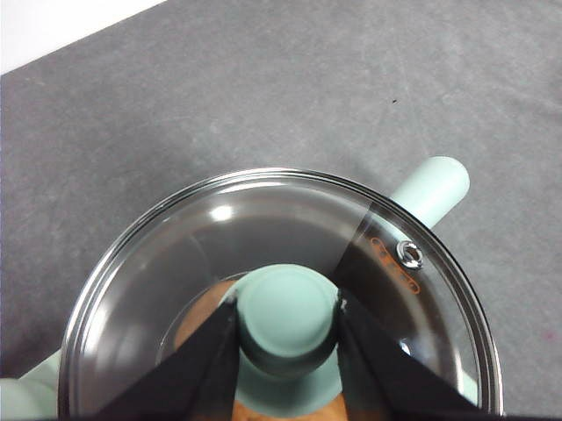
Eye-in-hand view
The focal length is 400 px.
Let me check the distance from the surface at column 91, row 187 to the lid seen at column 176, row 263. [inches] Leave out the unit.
8.2
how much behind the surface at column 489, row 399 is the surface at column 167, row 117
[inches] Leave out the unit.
9.5
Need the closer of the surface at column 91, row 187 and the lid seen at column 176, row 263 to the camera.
lid seen at column 176, row 263
